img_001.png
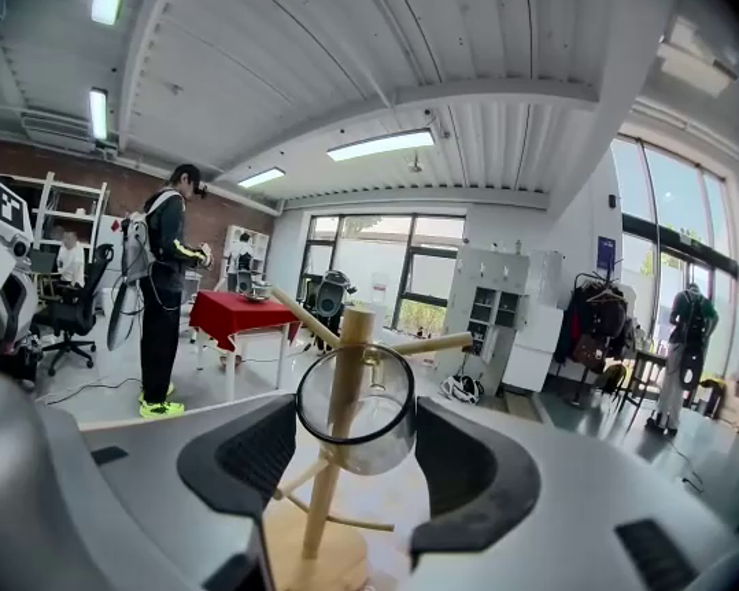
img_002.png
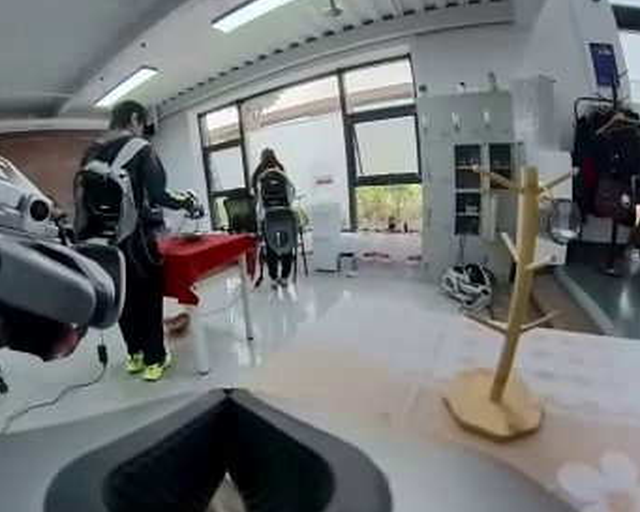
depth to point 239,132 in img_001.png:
211 cm
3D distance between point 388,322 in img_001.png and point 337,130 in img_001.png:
310 cm
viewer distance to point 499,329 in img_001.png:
232 cm
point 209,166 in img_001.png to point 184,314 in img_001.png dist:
282 cm
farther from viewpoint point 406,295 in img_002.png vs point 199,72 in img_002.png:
point 199,72 in img_002.png
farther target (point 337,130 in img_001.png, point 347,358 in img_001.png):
point 337,130 in img_001.png
